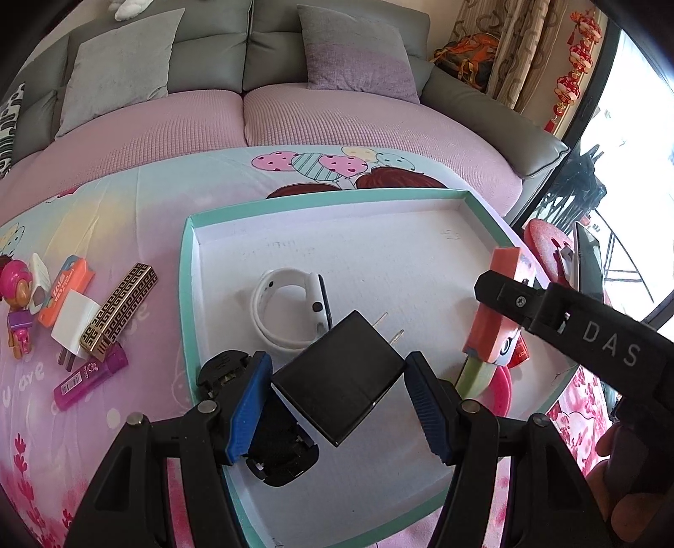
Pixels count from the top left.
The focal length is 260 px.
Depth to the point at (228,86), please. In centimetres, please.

59.5

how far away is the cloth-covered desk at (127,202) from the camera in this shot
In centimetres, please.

20.1

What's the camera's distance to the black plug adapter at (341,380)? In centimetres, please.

10.3

